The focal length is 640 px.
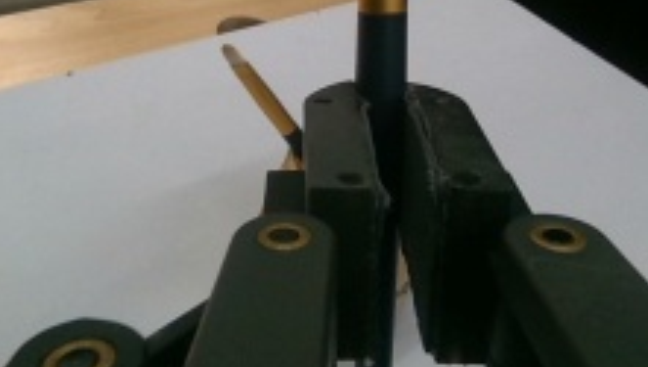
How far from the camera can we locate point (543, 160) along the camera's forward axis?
0.420 m

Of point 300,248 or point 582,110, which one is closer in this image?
point 300,248

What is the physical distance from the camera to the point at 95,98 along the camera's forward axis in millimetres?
359

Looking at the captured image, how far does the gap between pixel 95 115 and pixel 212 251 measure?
11.1 cm

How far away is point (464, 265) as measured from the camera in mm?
83

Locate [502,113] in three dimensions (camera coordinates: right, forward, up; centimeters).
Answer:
(12.6, 44.8, 5.0)

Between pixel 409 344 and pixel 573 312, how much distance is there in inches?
9.49

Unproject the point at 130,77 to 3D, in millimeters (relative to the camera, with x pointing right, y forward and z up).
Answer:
(-117, 380, 64)

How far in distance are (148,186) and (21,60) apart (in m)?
0.150

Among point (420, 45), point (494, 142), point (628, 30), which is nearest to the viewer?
point (494, 142)

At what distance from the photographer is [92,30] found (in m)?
0.436

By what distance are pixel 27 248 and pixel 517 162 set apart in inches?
11.40

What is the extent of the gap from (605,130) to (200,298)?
324 millimetres

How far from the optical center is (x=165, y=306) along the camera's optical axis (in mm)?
279

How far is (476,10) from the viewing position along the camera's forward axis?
55.2 cm

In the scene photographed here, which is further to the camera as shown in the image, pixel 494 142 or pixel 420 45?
pixel 420 45

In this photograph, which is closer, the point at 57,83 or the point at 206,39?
the point at 57,83

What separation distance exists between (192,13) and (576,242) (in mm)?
449

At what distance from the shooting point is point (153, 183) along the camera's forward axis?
12.81 inches

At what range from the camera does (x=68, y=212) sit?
301 millimetres

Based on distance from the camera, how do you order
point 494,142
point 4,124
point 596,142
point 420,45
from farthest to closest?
point 420,45
point 596,142
point 494,142
point 4,124

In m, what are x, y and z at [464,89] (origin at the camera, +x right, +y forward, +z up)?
(0.101, 0.457, 0.068)

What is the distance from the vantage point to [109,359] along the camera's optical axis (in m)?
0.062
